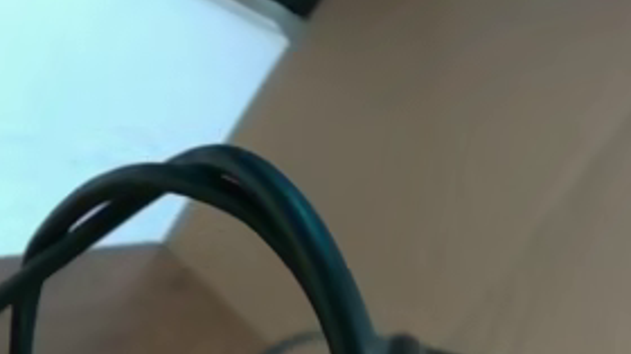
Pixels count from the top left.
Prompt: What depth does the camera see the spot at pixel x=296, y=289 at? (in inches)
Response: 40.0in

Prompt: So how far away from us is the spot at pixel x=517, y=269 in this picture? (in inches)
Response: 35.5in

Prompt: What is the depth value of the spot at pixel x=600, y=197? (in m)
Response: 0.864m

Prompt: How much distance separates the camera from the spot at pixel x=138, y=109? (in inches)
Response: 33.7in

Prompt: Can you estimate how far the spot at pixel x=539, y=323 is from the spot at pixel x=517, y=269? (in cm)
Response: 7.4cm

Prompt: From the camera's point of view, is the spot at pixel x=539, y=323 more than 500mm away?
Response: yes

